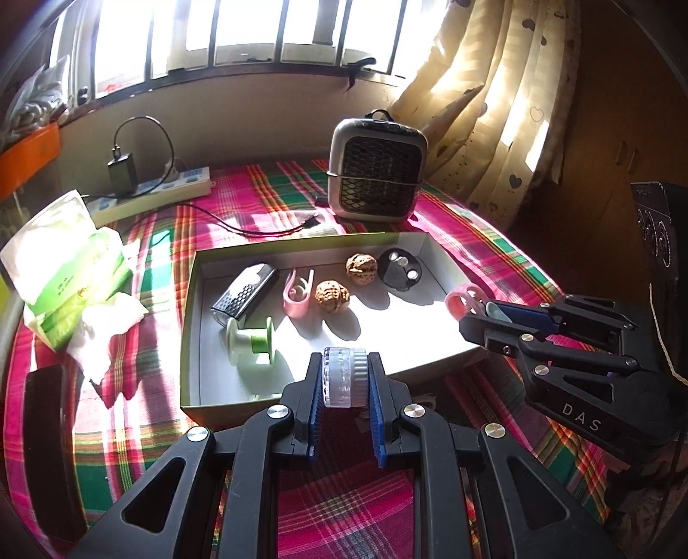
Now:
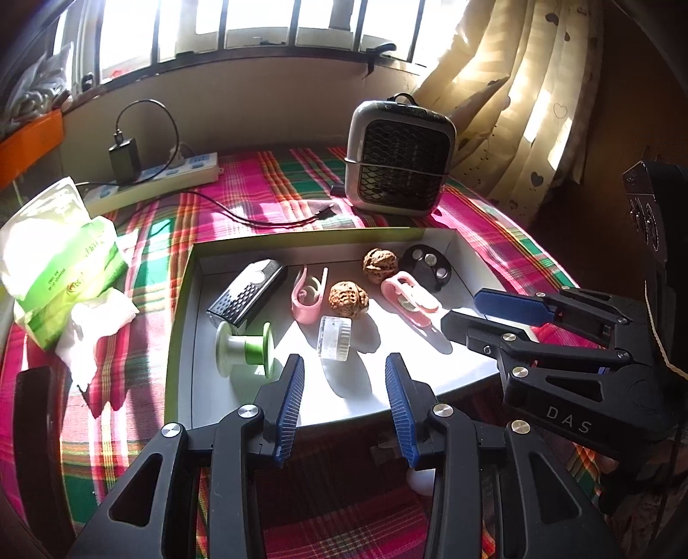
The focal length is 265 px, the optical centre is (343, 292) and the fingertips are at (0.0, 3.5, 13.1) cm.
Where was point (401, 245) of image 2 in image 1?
[379, 248]
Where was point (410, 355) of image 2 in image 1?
[387, 343]
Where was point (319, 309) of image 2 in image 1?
[307, 304]
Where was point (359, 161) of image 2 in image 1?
[339, 174]
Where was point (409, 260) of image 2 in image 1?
[385, 261]
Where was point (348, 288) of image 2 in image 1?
[331, 286]
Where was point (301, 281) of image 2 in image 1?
[291, 281]
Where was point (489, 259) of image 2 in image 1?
[461, 258]
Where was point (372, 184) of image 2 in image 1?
[352, 195]
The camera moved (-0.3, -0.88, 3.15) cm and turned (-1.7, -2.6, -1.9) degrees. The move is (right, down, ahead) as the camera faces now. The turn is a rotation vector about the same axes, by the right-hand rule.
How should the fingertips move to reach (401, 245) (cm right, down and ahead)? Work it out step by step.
Match in image 1: (379, 248)
Lens distortion: small
Corrected for the turn = (379, 248) rotated by (1.7, 2.6, 1.9) degrees = (393, 241)
Disparity in x = 393 - 401 = -8 px, too small to triangulate
Estimated depth: about 23.7 cm
Right of the camera: about 5.4 cm
Down from the camera: about -4.3 cm
From the fingertips = (right, down, depth) - fingertips = (5.4, -4.3, 23.7) - (0.0, 3.5, 13.1) = (5.4, -7.8, 10.6) cm
Between the fingers? no
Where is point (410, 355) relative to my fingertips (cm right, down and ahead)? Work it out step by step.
Match in image 1: (387, 343)
Lens distortion: too large to triangulate
Estimated depth: about 17.8 cm
Right of the camera: about 4.7 cm
Down from the camera: about 4.4 cm
From the fingertips = (right, down, depth) - fingertips = (4.7, 4.4, 17.8) - (0.0, 3.5, 13.1) = (4.7, 0.9, 4.7) cm
Between the fingers? no
